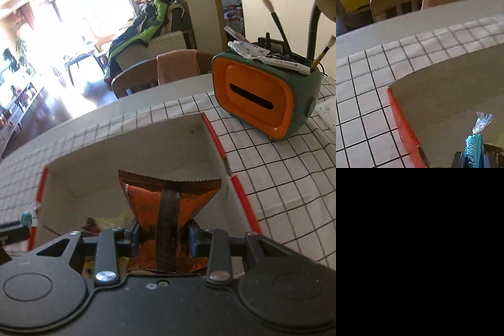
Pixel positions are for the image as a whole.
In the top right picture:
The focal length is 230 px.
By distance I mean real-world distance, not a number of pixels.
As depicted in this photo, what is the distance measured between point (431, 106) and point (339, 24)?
6.803 feet

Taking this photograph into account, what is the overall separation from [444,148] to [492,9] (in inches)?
16.28

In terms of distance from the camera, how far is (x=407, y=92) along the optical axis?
0.908ft

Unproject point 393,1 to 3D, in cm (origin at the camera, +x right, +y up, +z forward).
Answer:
(-9.1, 25.4, 69.3)

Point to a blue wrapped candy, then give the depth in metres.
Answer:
[473, 155], 0.126 metres

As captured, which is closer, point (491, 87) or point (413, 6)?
point (491, 87)

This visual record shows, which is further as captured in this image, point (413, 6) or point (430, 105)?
point (413, 6)

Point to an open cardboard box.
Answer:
[444,78]

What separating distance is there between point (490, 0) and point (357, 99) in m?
0.450

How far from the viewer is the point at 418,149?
0.671ft

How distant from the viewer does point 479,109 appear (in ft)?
1.134

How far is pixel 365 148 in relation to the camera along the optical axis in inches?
12.83

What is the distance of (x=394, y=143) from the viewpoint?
328 mm

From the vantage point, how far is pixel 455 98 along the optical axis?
319 millimetres

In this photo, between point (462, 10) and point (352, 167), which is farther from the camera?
point (462, 10)

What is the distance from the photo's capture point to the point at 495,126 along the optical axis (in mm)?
320

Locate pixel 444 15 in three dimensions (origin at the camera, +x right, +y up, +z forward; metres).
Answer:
(0.053, 0.167, 0.555)

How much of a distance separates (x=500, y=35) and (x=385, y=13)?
1.233 ft

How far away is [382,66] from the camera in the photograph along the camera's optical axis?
1.454 ft
